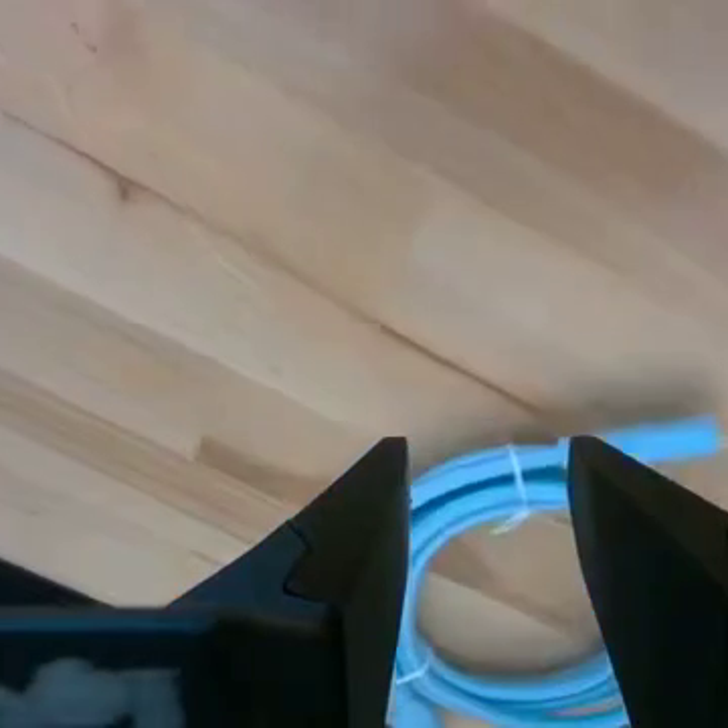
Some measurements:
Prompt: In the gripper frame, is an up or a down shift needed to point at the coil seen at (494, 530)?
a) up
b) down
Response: b

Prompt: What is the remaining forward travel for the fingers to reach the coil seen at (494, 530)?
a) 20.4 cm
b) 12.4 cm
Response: b

